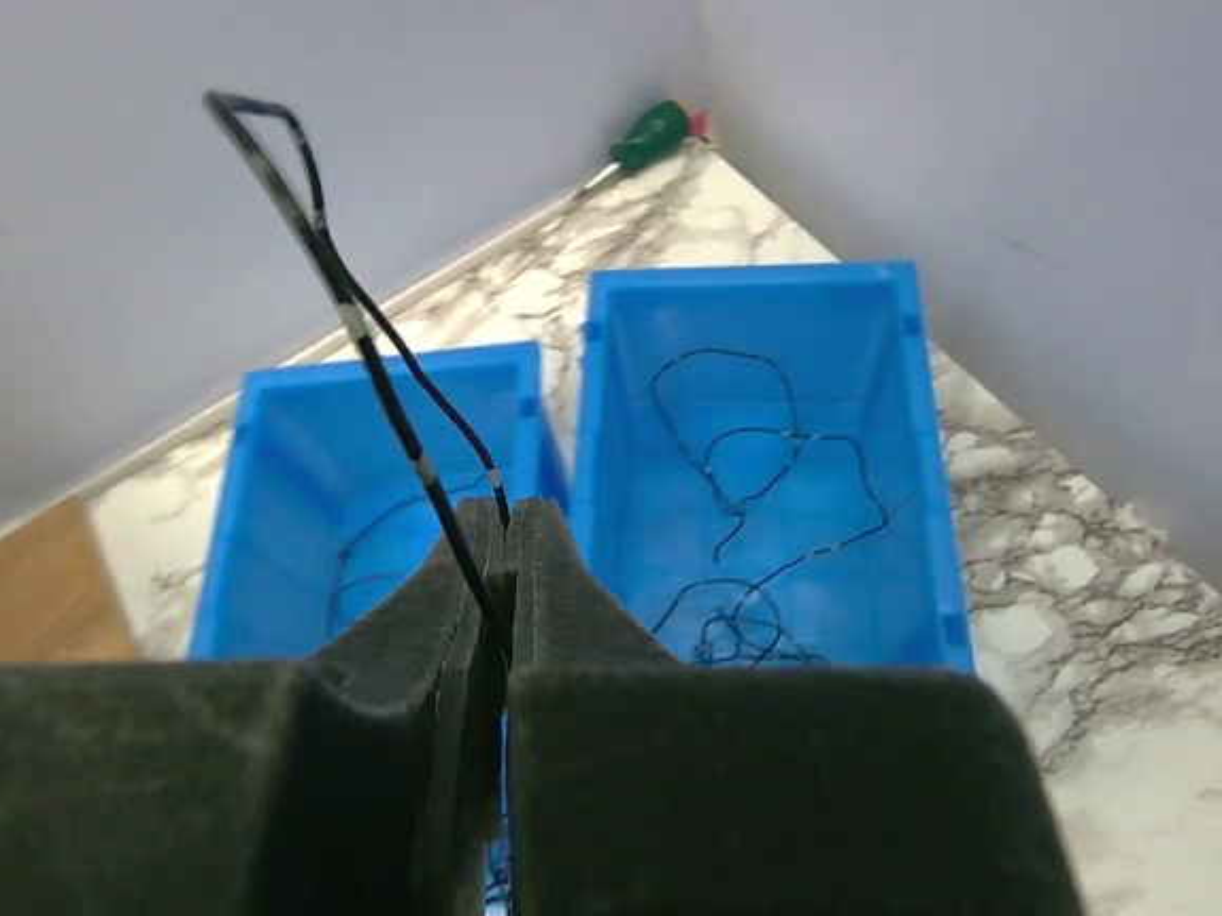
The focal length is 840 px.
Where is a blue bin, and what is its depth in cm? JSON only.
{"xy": [761, 489], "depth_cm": 45.2}
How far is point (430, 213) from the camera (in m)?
0.55
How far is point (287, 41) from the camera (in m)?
0.42
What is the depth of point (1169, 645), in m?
0.39
